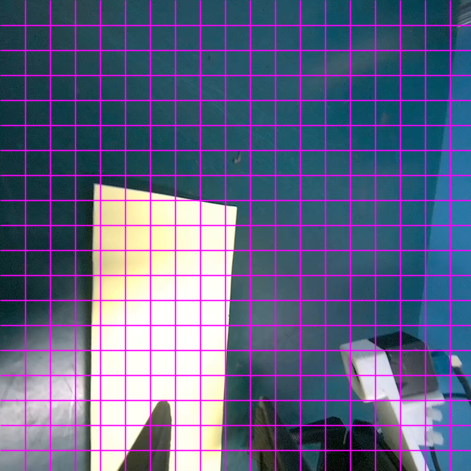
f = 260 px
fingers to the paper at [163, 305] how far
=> 7.4 centimeters
